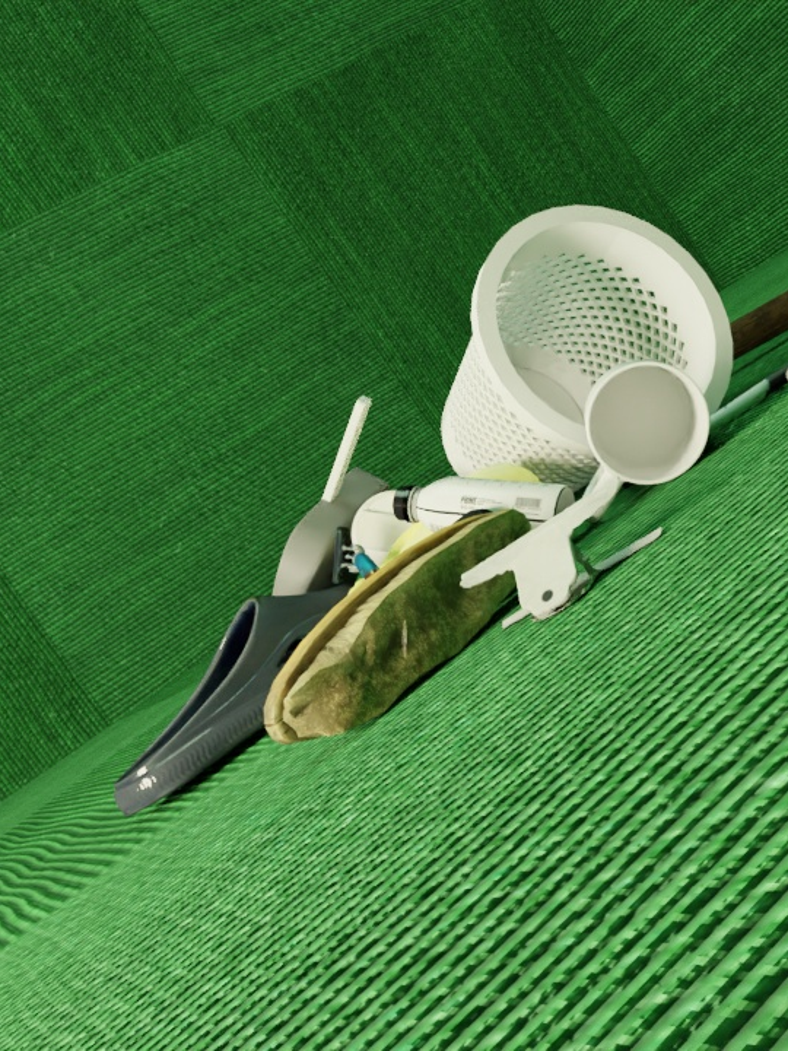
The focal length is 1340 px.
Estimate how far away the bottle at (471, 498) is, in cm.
85.0
